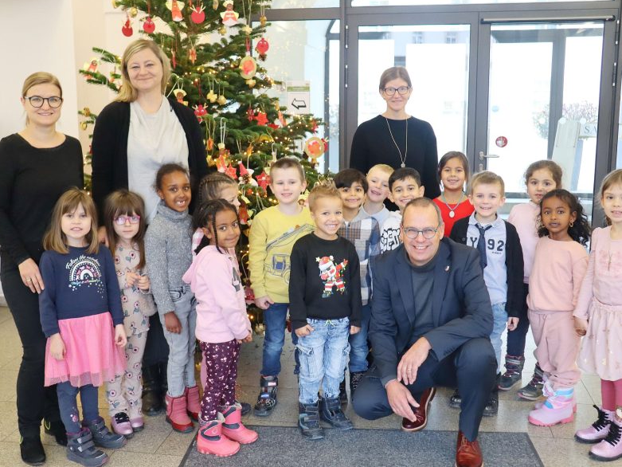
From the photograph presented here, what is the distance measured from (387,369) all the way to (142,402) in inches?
55.1

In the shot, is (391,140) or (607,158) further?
(607,158)

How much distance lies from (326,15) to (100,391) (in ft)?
14.0

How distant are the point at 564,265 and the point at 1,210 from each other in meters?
2.64

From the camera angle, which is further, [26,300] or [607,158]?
[607,158]

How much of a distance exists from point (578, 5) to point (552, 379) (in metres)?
4.24

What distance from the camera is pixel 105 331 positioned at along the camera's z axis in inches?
104

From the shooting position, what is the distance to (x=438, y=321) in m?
2.69

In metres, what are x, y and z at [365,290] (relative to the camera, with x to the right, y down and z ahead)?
(0.28, 0.29, 3.04)

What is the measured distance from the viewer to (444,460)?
2.62 metres

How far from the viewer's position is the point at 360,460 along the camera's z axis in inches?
103

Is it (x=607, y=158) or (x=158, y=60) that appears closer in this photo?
(x=158, y=60)

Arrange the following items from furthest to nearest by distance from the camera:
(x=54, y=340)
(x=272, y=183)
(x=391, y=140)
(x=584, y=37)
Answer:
(x=584, y=37)
(x=391, y=140)
(x=272, y=183)
(x=54, y=340)

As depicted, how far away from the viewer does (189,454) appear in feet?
8.87

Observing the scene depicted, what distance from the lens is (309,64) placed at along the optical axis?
20.2 feet

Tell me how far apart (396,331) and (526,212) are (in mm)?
1122

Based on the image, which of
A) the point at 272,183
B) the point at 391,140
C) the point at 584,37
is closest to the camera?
the point at 272,183

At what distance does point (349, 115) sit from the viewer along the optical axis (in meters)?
6.19

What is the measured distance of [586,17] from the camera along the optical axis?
18.7ft

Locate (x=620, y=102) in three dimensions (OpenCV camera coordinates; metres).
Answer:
(3.08, -1.31, 5.85)

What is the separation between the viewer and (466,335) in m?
2.55

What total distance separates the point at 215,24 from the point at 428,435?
8.97ft

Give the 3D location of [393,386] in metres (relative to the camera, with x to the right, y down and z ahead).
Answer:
(0.35, 0.65, 2.51)
